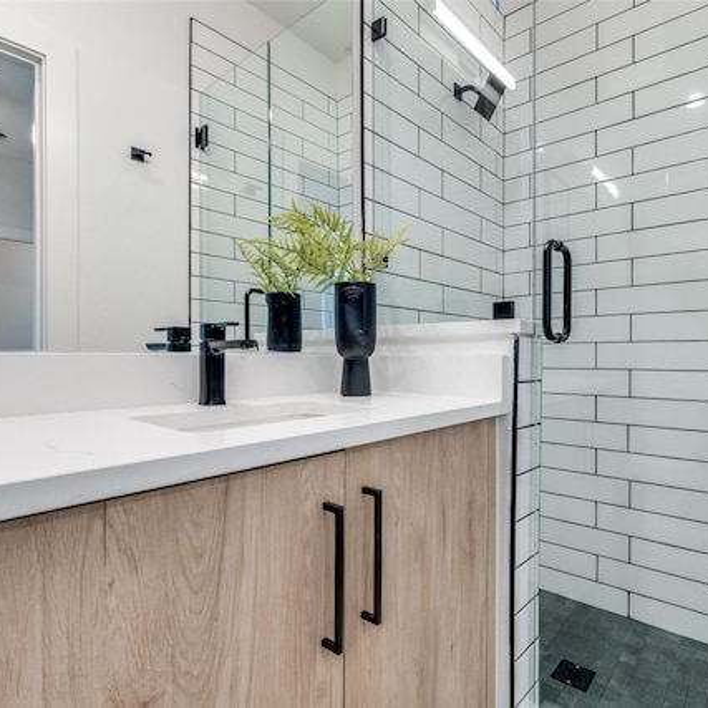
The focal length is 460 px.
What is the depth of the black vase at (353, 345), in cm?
115.6
